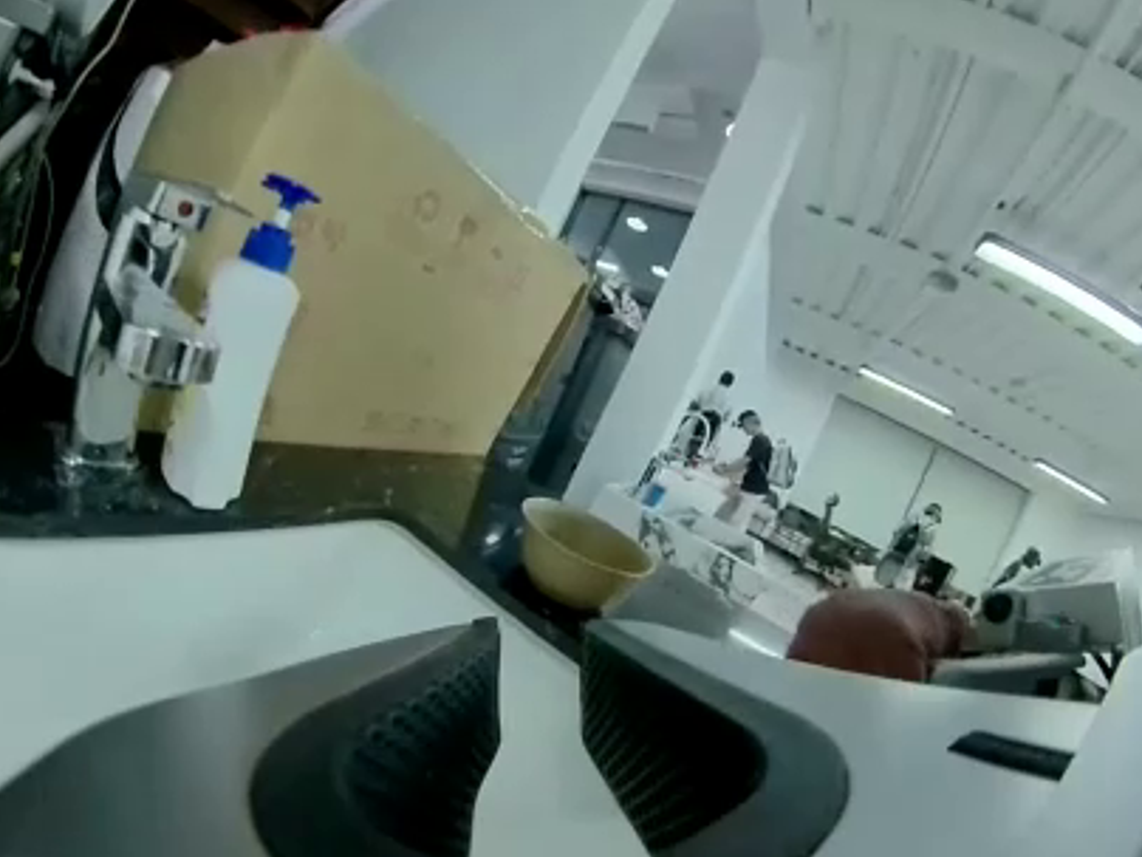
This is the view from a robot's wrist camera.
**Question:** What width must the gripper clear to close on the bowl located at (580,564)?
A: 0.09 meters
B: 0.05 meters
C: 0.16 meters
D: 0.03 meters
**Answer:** A

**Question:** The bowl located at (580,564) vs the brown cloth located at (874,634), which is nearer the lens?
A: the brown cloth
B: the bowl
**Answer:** A

